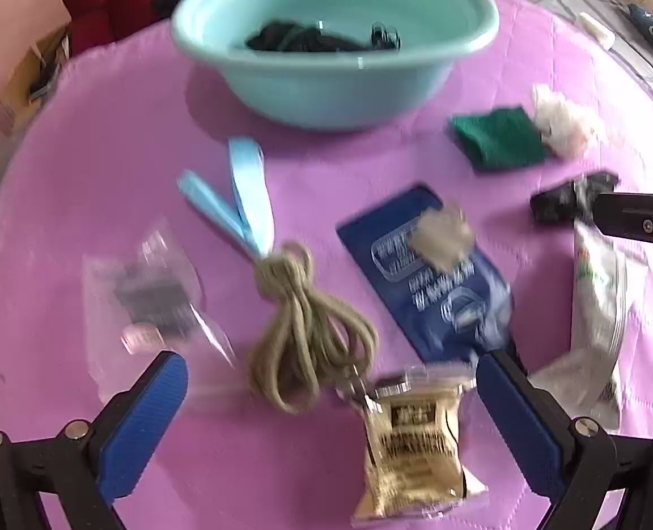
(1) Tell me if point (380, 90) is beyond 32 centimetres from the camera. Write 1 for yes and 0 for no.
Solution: 0
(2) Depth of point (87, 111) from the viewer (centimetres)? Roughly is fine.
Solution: ~30 centimetres.
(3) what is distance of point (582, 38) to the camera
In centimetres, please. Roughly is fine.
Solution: ~32 centimetres.
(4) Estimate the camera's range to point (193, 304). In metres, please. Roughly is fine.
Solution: ~0.21 metres.
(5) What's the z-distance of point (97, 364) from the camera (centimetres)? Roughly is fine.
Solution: ~20 centimetres.
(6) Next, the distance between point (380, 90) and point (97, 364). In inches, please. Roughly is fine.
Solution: ~11 inches.
